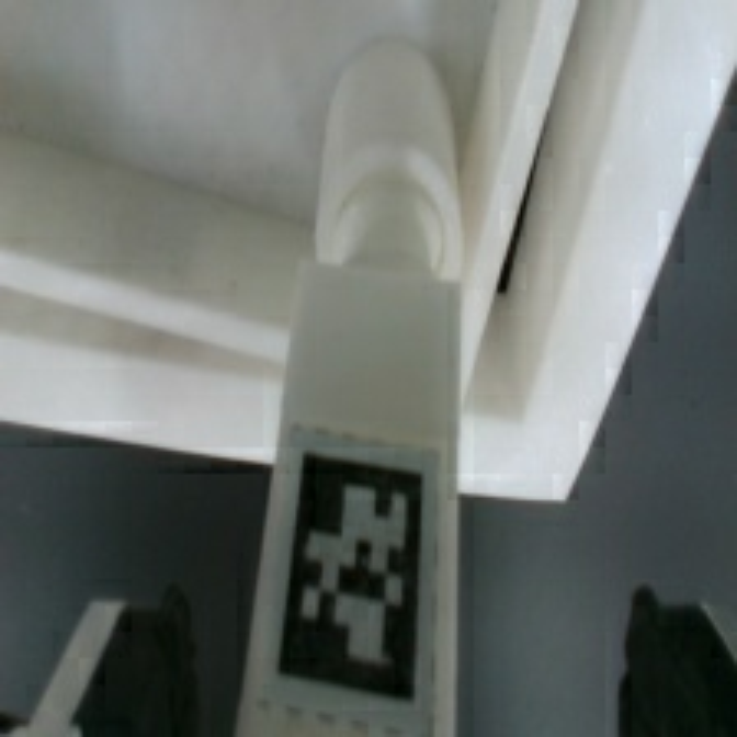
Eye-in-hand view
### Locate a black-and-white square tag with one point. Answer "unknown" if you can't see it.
<356, 567>

